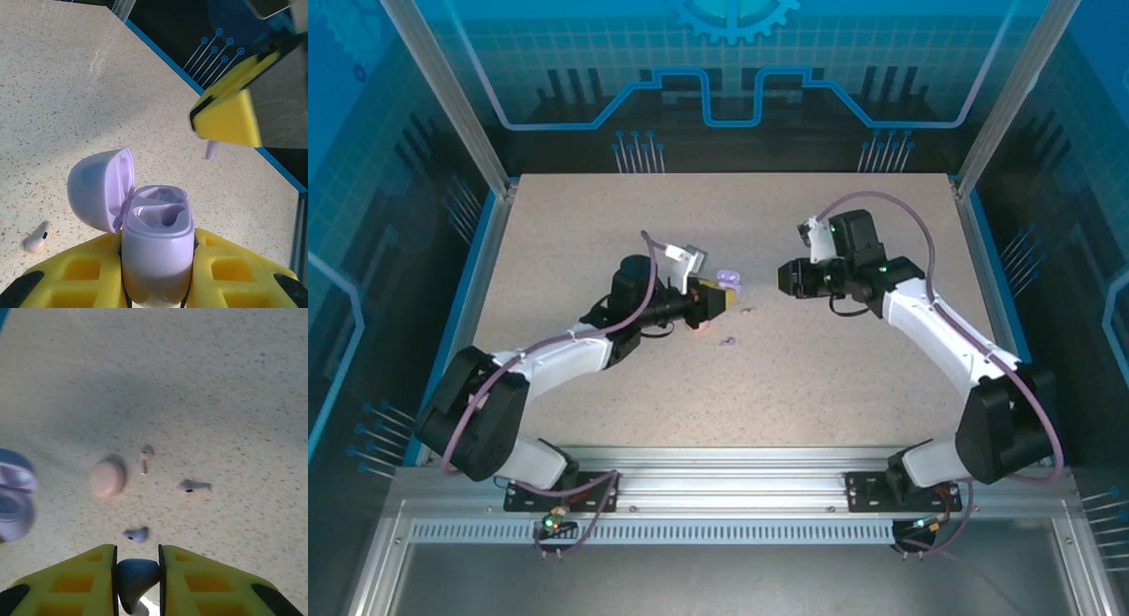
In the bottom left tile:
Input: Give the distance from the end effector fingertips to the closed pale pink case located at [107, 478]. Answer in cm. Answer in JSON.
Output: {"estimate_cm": 22.2}
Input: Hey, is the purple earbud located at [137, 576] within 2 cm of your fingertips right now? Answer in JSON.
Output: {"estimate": true}
